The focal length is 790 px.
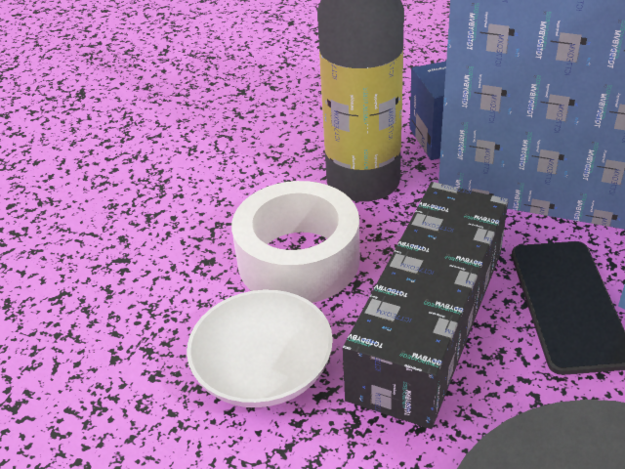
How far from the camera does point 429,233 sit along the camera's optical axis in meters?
0.647

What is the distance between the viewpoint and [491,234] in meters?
0.642

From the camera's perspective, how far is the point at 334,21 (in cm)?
66.5

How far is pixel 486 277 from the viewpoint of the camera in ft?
2.184

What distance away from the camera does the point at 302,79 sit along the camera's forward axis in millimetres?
961

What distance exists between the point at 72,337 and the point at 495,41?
431 millimetres

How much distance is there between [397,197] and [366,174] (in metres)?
0.046

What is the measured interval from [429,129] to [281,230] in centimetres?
19.2

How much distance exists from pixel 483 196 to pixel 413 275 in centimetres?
11.5

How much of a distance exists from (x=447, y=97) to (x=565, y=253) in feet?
0.578

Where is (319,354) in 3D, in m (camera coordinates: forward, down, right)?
(0.625, 0.094, 0.006)

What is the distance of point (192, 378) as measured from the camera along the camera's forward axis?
63.3cm

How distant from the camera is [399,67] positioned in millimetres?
705

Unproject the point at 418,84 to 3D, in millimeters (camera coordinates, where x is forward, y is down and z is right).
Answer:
(811, -155, 109)

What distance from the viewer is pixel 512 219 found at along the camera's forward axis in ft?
2.466

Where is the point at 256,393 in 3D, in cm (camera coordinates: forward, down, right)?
(61.3, 12.3, -4.3)

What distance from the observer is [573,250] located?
2.308ft

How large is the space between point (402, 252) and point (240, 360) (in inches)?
6.15
